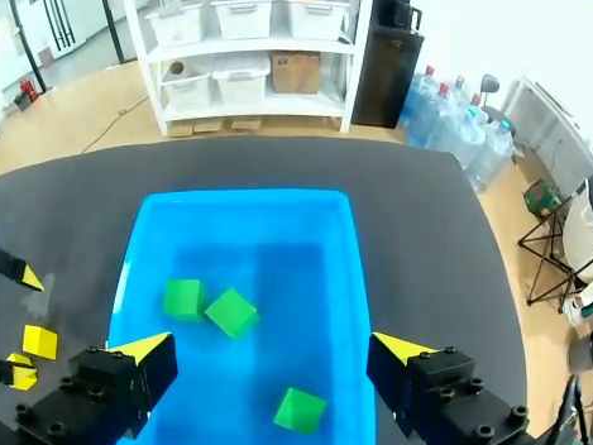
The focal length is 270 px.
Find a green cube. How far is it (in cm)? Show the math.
Location: (232, 312)
Edges: (220, 328), (246, 300)
Size in pixels = √((246 − 220)² + (328 − 300)²) = 38 px
Actual size ≈ 2.9 cm
Depth = focal length × actual size ÷ size in pixels = 270 × 2.9 ÷ 38 = 20.6 cm
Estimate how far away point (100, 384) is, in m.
0.061
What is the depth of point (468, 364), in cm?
6.9
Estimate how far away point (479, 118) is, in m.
1.001
